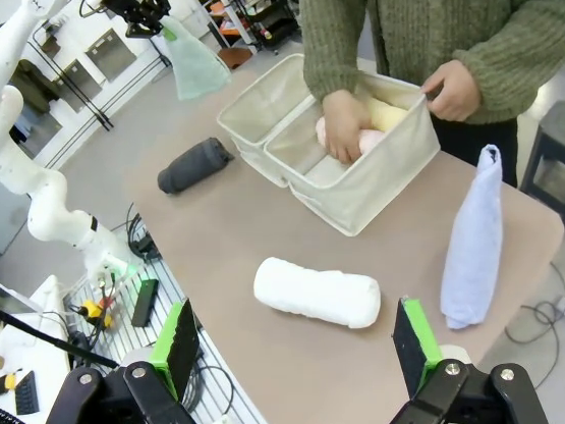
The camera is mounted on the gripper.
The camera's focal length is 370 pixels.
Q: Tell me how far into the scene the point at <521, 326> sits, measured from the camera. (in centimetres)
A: 116.4 centimetres
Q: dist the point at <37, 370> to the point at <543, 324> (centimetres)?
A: 184.6 centimetres
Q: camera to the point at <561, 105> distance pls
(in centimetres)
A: 113.6 centimetres
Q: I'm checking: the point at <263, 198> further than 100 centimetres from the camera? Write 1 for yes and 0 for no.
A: 0
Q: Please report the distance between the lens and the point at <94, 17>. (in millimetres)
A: 3515 millimetres
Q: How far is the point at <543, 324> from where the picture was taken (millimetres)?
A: 1121 millimetres
